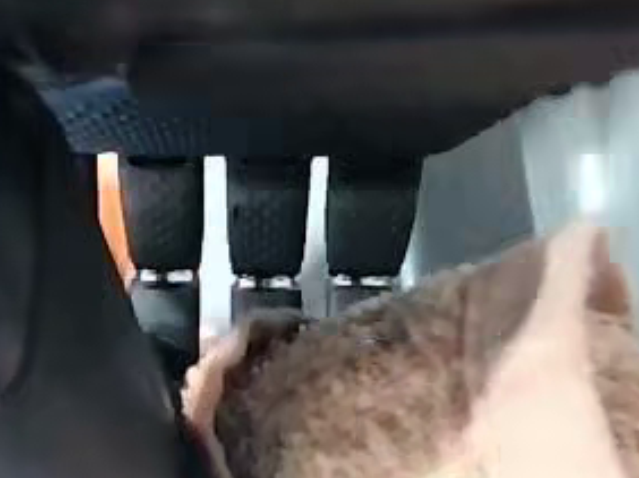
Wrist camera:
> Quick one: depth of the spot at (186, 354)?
Around 11.7 centimeters
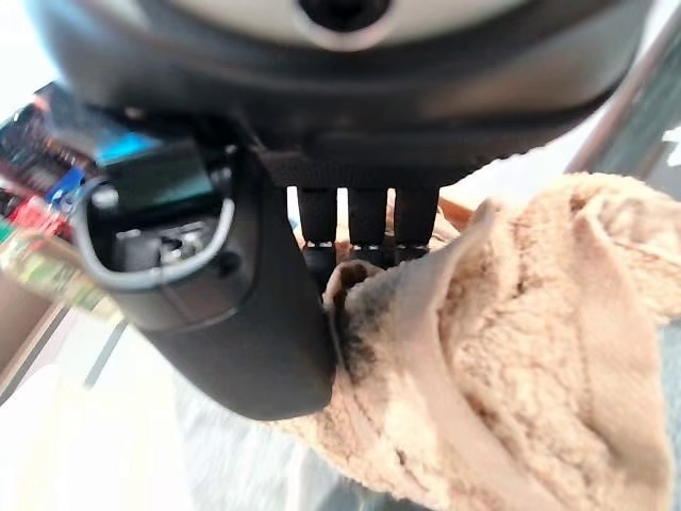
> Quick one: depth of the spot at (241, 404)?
Around 9.4 centimeters
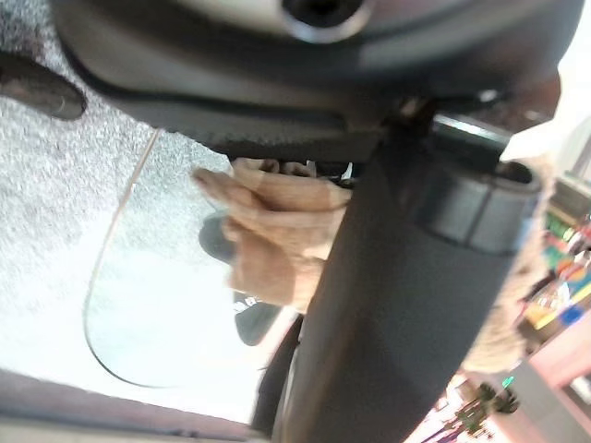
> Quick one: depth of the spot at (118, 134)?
Around 54.2 centimeters
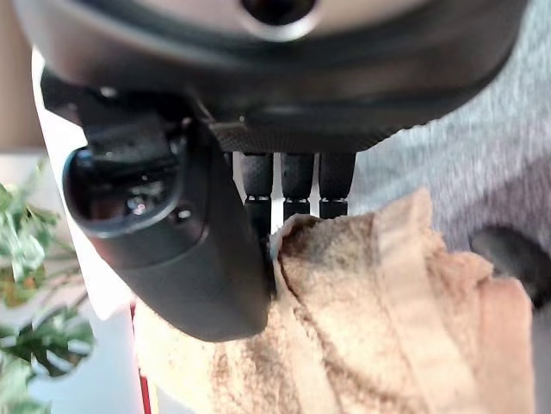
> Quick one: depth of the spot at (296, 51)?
Around 4.5 centimeters
